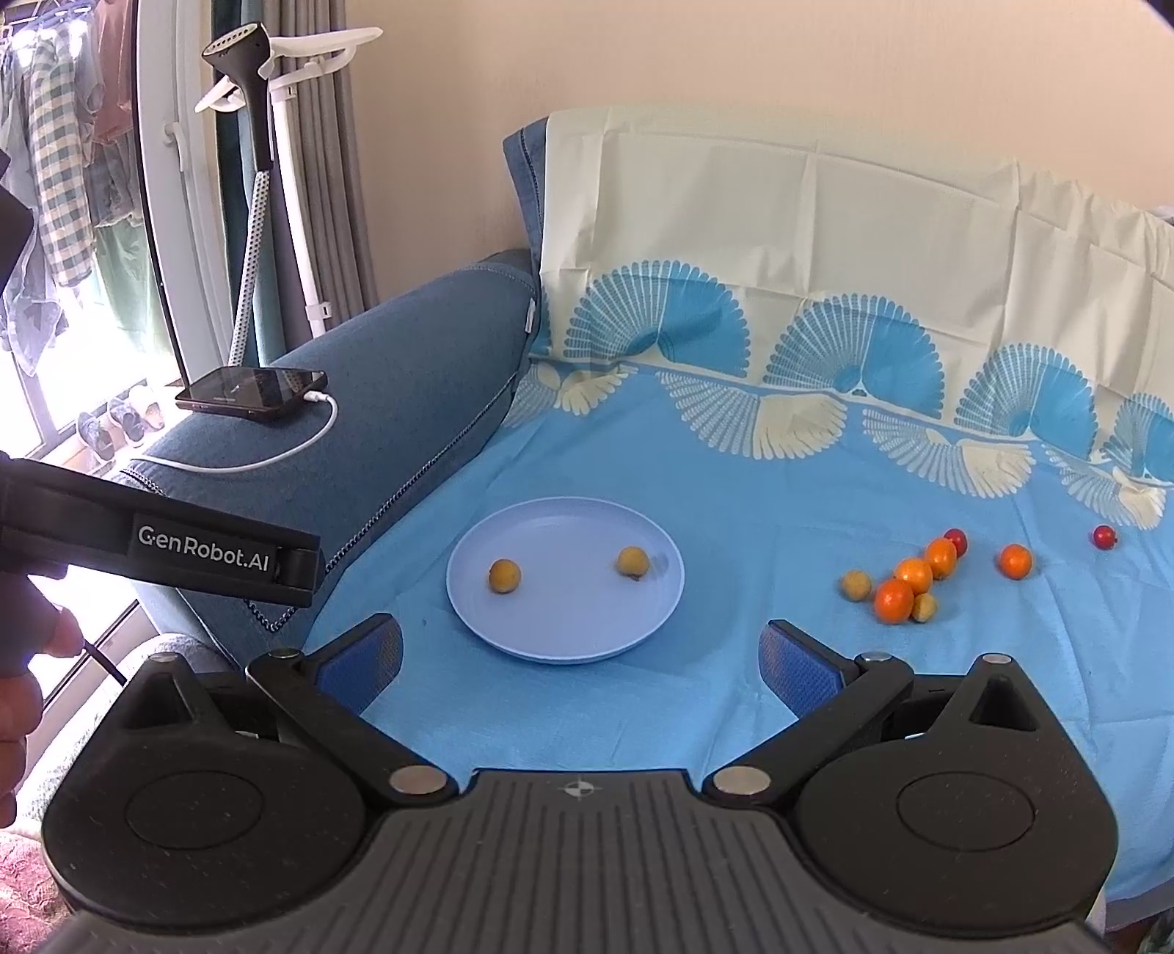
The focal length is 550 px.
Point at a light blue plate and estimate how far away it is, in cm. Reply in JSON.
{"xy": [558, 639], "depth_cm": 40.7}
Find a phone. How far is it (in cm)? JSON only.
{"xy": [252, 391], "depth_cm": 41.1}
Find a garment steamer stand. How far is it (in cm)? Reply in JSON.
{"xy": [257, 147], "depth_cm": 61.2}
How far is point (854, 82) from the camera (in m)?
0.555
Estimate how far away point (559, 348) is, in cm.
75.9
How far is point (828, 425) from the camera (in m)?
0.656
